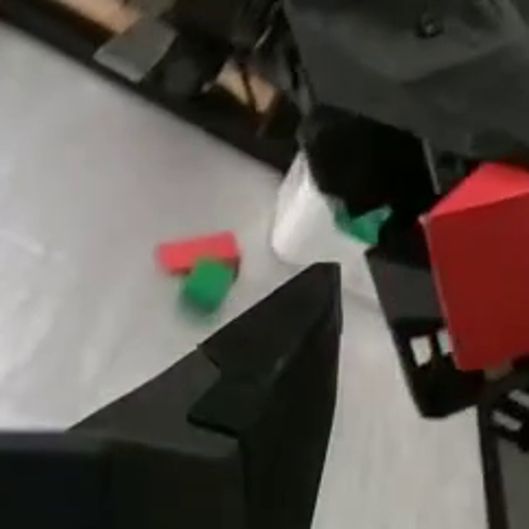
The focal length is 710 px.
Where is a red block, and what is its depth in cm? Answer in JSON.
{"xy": [514, 226], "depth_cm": 11.1}
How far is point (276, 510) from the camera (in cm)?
7.1
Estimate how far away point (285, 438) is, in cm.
7.3
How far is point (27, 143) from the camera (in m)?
0.565
